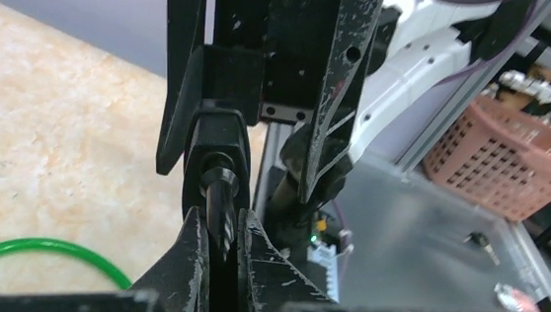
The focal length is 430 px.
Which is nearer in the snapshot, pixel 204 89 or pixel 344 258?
pixel 204 89

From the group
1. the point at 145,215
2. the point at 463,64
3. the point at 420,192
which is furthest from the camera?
the point at 420,192

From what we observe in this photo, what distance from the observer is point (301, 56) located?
25.9cm

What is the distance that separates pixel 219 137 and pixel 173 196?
42.5 cm

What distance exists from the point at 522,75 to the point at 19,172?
3.607 ft

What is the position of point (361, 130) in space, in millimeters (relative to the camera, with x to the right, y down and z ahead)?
(102, -30, 531)

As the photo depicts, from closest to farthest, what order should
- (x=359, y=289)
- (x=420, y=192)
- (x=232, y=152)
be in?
(x=232, y=152), (x=359, y=289), (x=420, y=192)

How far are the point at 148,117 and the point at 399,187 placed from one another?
1.642ft

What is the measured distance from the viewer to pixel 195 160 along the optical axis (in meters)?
0.150

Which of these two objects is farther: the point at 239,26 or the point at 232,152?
the point at 239,26

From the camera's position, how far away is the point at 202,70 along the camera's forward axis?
25.0 centimetres

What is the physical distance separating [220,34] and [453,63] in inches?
14.51

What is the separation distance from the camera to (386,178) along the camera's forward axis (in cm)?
87.0

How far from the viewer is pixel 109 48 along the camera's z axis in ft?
2.740

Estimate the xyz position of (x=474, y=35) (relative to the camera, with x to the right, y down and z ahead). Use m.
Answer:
(0.228, -0.140, 0.522)

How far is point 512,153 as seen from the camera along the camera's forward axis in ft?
2.816

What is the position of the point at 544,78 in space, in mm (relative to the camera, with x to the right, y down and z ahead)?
(648, -188, 1113)

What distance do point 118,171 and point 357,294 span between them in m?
0.359

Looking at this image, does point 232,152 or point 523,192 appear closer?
point 232,152

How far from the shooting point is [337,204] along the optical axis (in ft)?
2.296

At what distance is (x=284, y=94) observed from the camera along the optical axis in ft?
0.905

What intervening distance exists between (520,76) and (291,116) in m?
1.001

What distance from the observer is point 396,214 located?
78.1 cm
